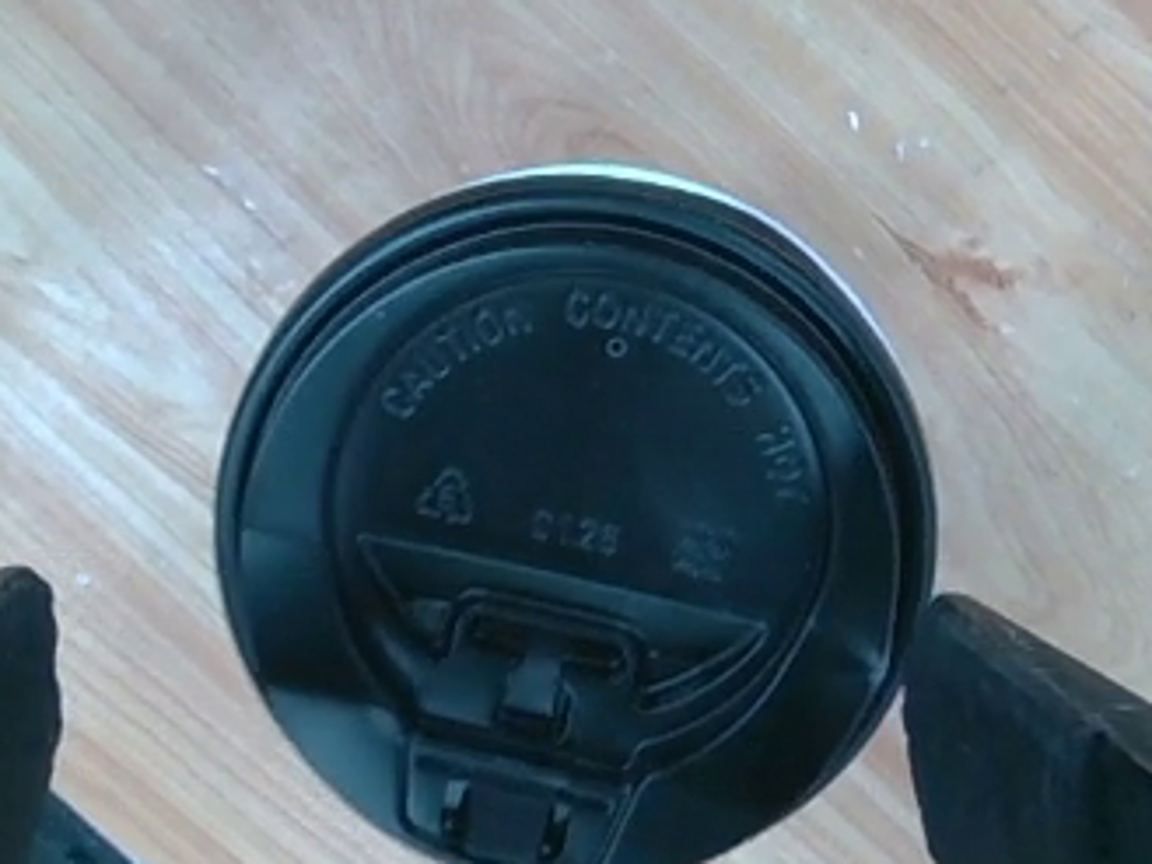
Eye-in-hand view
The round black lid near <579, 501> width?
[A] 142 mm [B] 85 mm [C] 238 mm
B
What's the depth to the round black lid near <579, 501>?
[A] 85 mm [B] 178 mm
B
